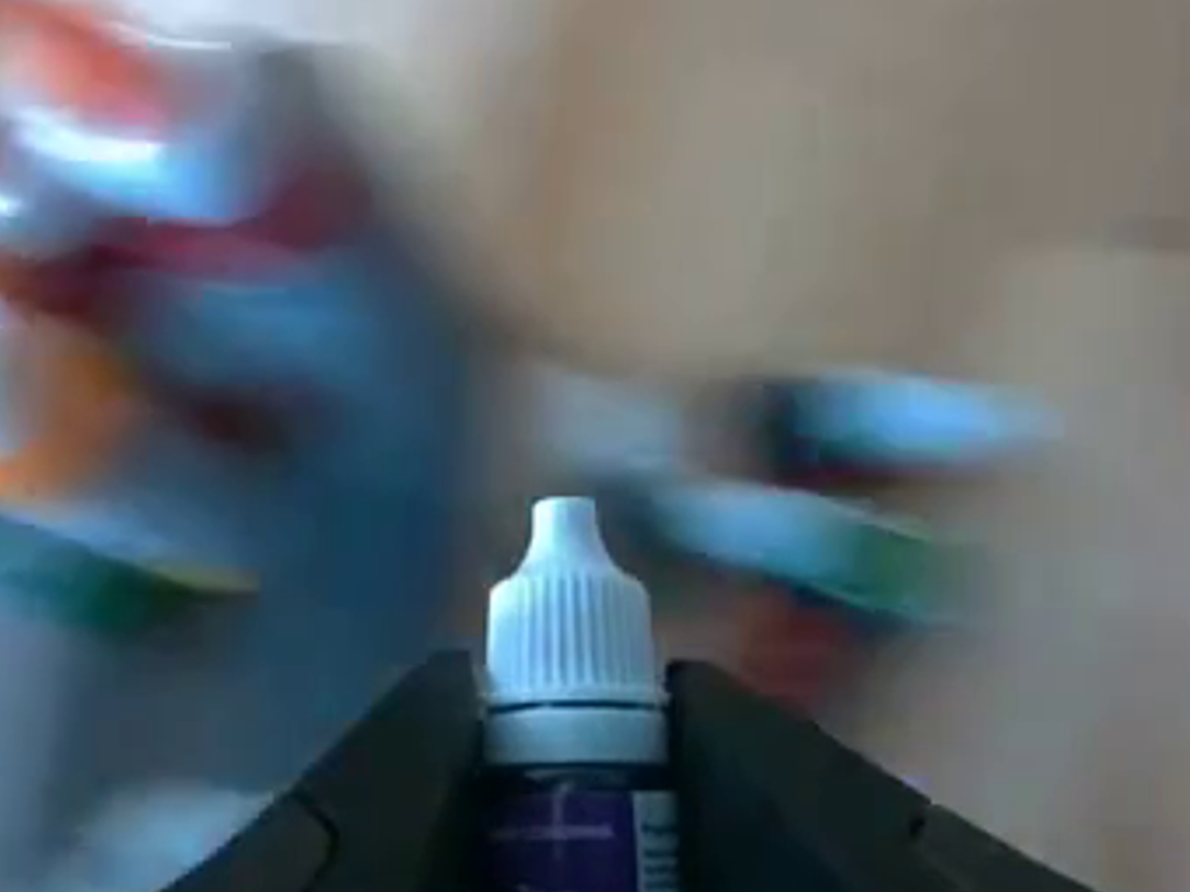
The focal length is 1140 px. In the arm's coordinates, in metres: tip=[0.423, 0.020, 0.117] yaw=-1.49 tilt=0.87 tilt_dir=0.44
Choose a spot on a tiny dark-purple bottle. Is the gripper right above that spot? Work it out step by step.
Tiny dark-purple bottle: at (579, 827)
Going straight down, the gripper lands at: (595, 717)
Gap right in the picture ≈ 0.005 m
Gap up in the picture ≈ -0.013 m
Picture right, in the arm's axes = (cos(yaw), sin(yaw)) = (cos(-1.49), sin(-1.49)) = (0.081, -0.997)
Picture up, in the arm's axes = (-sin(yaw), cos(yaw)) = (0.997, 0.081)
Move = gap right × picture right + gap up × picture up = 0.005 × (0.081, -0.997) + (-0.013) × (0.997, 0.081) = (-0.013, -0.006) m
New position = tip + move = (0.423, 0.020) + (-0.013, -0.006) = (0.410, 0.014) m
Length of the move = √((-0.013)² + (-0.006)²) = 0.014 m
Lined up (within 0.02 m)? 0.014 < 0.02, so yes
